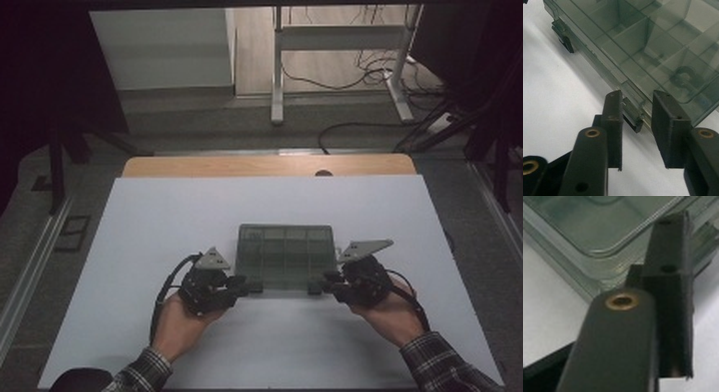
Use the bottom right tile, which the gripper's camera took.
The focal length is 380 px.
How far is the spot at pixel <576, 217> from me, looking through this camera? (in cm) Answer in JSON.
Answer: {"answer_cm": 17.6}
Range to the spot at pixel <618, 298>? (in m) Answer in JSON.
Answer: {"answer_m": 0.077}
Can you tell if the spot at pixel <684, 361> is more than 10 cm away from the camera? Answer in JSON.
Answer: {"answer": false}
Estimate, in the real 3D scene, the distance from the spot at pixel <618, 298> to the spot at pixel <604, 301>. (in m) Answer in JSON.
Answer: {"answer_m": 0.003}
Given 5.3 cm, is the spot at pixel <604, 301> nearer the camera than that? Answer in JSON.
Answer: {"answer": false}
